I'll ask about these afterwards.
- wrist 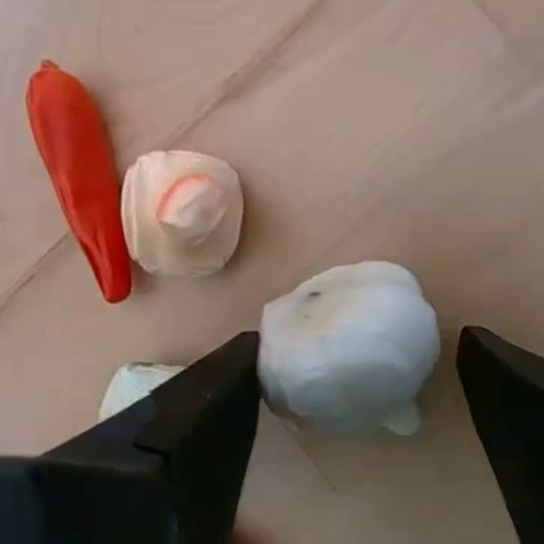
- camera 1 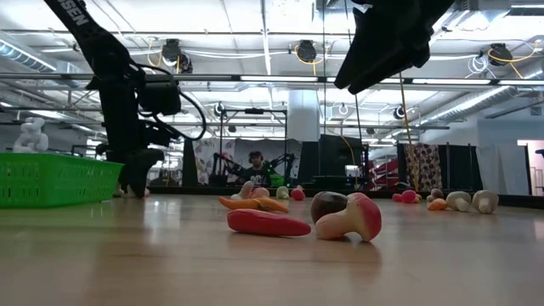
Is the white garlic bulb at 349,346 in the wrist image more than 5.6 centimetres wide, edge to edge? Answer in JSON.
{"value": false}

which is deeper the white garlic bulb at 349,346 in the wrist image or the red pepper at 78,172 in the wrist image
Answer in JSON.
{"value": "red pepper"}

